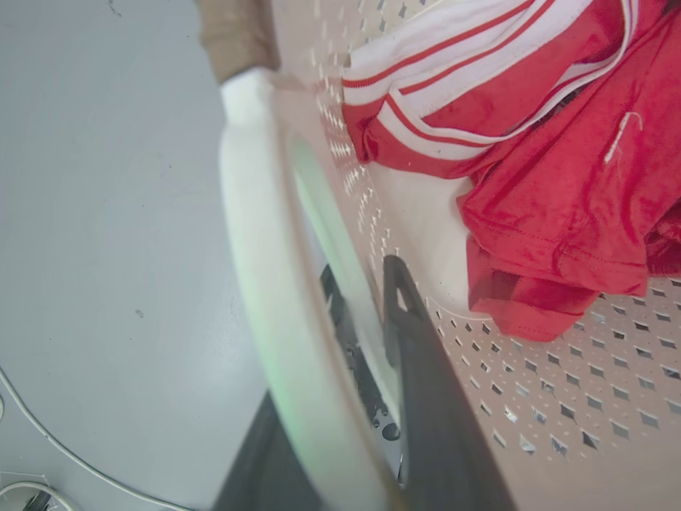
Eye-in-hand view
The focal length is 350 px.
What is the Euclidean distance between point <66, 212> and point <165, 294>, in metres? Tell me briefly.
0.173 meters
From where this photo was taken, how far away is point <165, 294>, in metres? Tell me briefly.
Estimated at 0.510 meters.
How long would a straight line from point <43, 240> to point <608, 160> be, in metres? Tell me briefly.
About 0.661 meters apart.
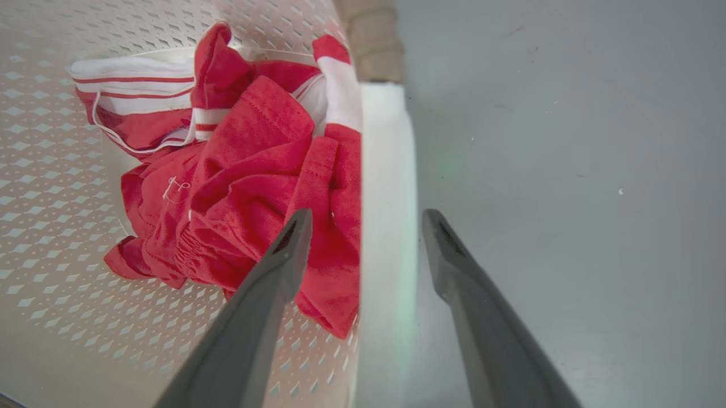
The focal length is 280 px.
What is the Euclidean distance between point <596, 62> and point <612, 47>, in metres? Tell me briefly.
0.013 meters
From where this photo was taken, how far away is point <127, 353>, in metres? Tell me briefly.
Estimated at 0.191 meters.
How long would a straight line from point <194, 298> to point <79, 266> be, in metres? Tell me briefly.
About 0.111 meters apart.
